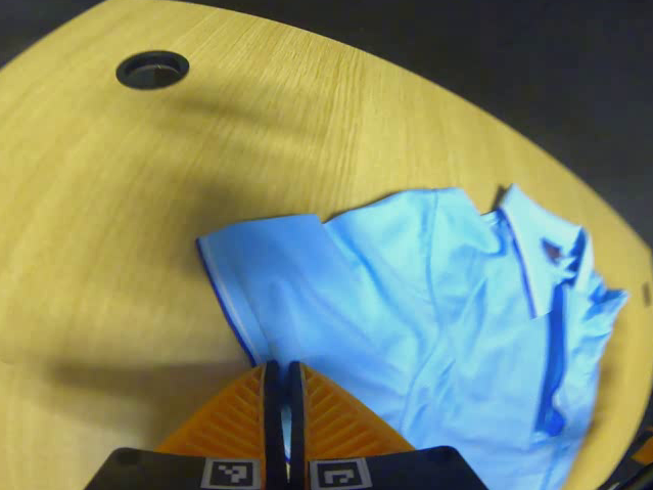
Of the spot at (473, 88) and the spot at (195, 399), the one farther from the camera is the spot at (473, 88).
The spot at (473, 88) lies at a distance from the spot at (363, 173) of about 241mm.
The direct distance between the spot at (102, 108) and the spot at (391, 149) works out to 218mm.
